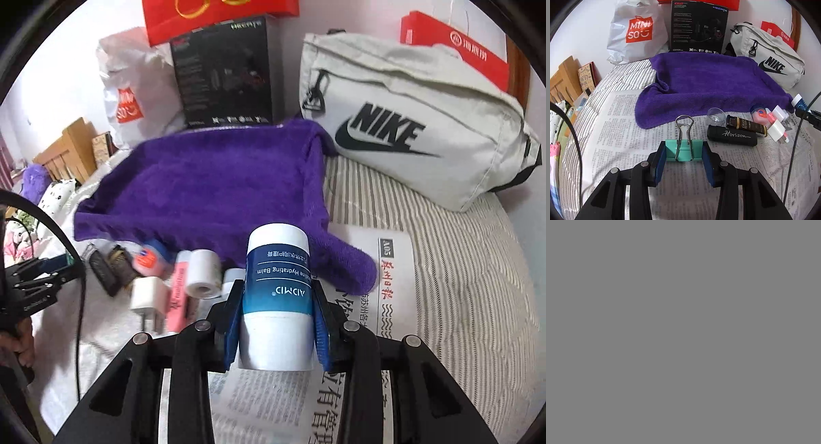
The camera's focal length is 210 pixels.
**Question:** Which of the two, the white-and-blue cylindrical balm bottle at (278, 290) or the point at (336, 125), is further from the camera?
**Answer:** the point at (336, 125)

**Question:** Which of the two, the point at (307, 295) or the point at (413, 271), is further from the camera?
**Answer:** the point at (413, 271)

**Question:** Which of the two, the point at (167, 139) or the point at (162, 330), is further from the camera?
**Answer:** the point at (167, 139)

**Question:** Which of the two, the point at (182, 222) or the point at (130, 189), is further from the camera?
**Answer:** the point at (130, 189)

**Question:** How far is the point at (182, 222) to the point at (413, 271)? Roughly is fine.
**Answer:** about 205 mm

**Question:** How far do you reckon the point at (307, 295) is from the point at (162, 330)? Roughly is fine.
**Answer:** about 129 mm

